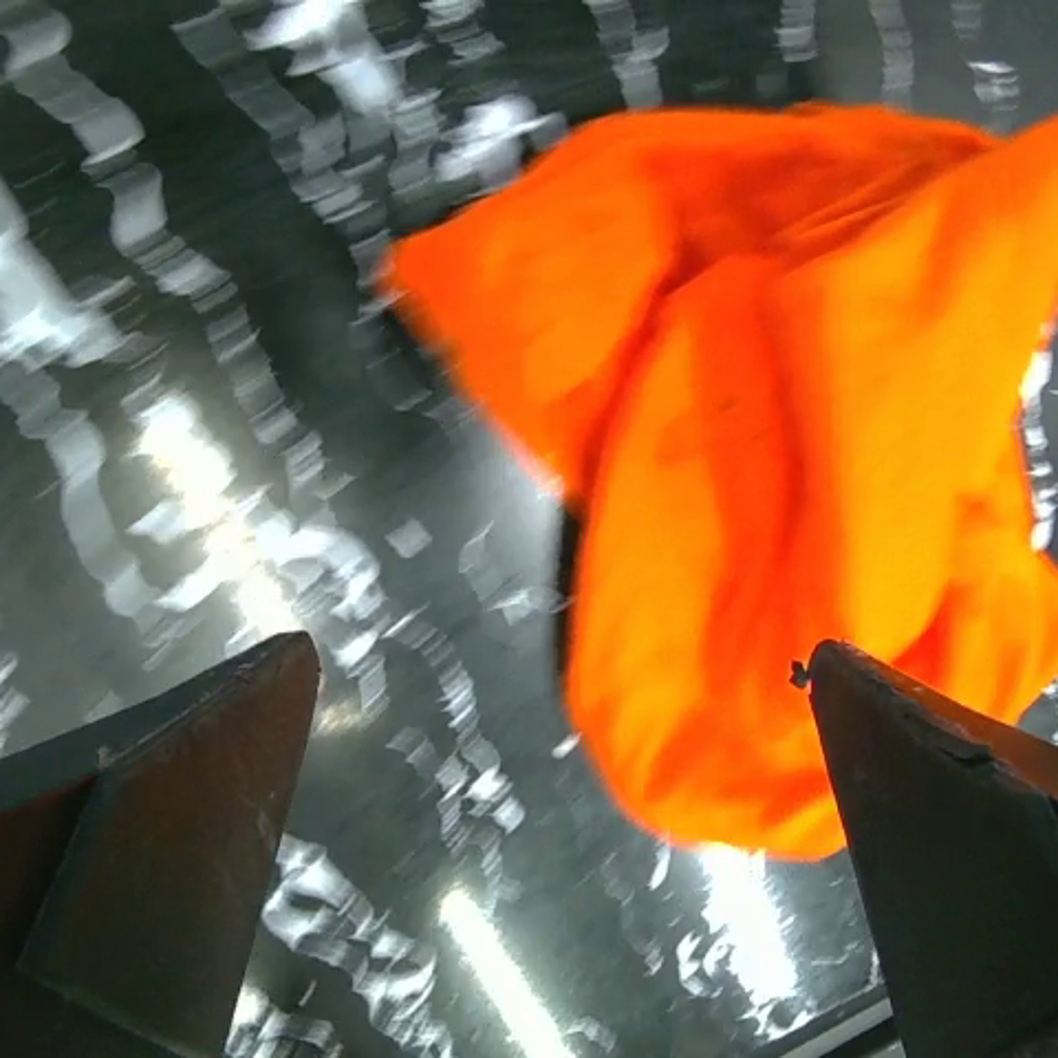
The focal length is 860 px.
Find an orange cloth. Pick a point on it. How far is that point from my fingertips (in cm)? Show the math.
Where the fingertips would meet: at (565, 648), depth ≈ 14.9 cm
Orange cloth: at (757, 329), depth ≈ 22.2 cm
Forward = object depth − fingertip depth = 22.2 − 14.9 = 7.3 cm
Right of the fingertips ≈ 4.9 cm
Down from the fingertips ≈ -7.3 cm
Distance = √(forward² + right² + down²) = √(7.3² + 4.9² + (-7.3)²) = 11.4 cm
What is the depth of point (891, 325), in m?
0.20
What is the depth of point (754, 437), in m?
0.23
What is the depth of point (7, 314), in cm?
21.4
